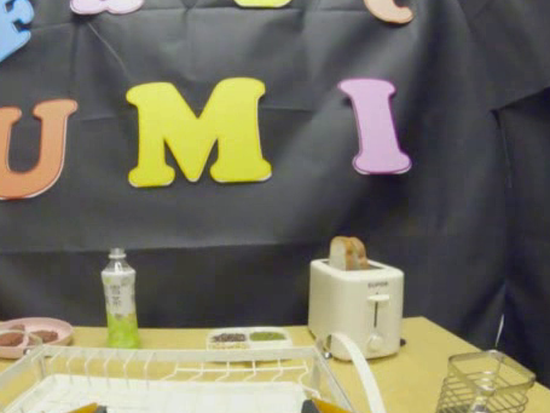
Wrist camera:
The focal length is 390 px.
Which one is farther, camera-wise: the spot at column 297, row 148 or the spot at column 203, row 395? Answer in a sentence. Seen from the camera, of the spot at column 297, row 148 and the spot at column 203, row 395 the further one is the spot at column 297, row 148.
Estimate the distance from the camera to the spot at column 316, row 171. Answer in inches. Answer in a sentence. From where the picture was taken, the spot at column 316, row 171 is about 38.8 inches away.
Give me the range from the camera to the spot at column 223, row 153. Answer in inches. Answer in a sentence. The depth of the spot at column 223, row 153 is 37.6 inches.
So how far away from us is the spot at column 440, row 99 in this picture? Answer in inches. Answer in a sentence. The depth of the spot at column 440, row 99 is 41.9 inches.
How far would I have to move to get from the spot at column 223, row 153 to the spot at column 297, row 148 in a straight line? Answer in inches. Answer in a sentence. Measured in 3D, the distance from the spot at column 223, row 153 to the spot at column 297, row 148 is 7.5 inches.
Is the spot at column 247, row 116 out past 20 inches from the camera? Yep
